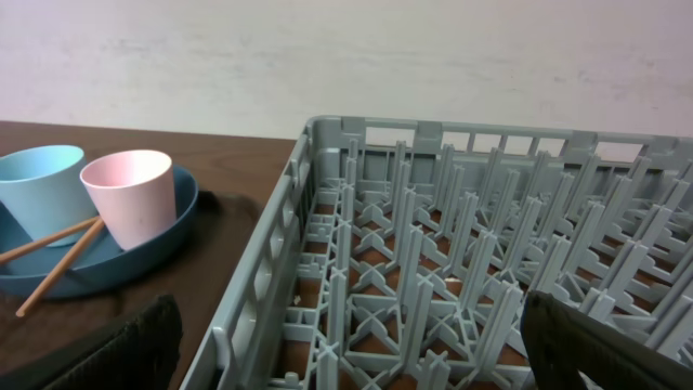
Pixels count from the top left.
Pulling the brown serving tray at (193, 276) to centre it in the picture: is the trailing edge its right or left side? Format: JSON
Answer:
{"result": "left"}
Which side of the image, right or left, is nearer to the pink cup at (145, 204)? Format: JSON
Answer:
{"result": "left"}
